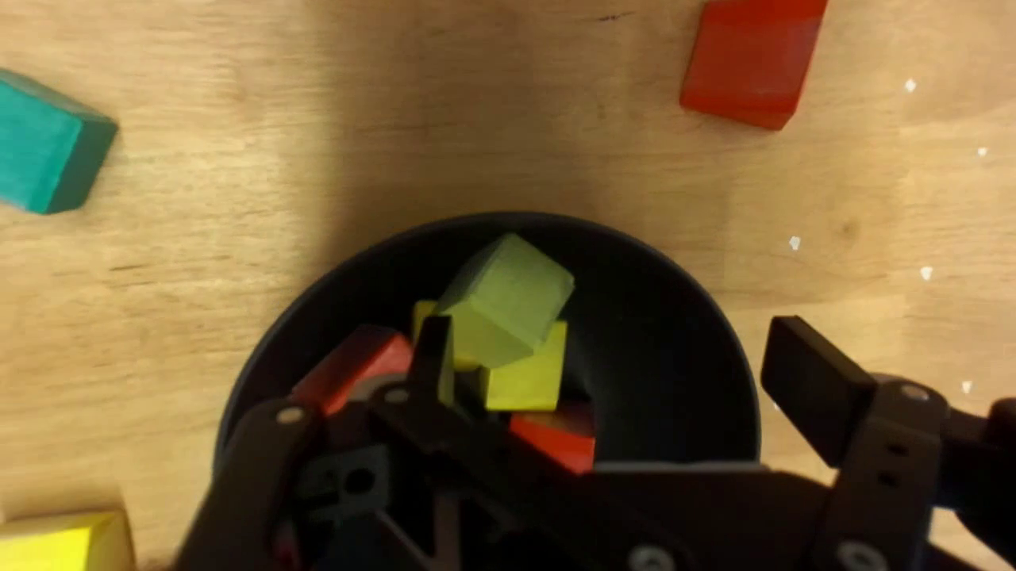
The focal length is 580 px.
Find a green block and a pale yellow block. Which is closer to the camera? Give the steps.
Green block: pixel (509, 290), depth ≈ 18.1 cm
Pale yellow block: pixel (467, 365), depth ≈ 21.4 cm
Depths: 18.1 < 21.4
Answer: green block
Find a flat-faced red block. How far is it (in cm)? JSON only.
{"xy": [756, 38], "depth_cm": 20.4}
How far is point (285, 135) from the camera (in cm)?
20.4
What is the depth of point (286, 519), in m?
0.083
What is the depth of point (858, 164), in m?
0.251
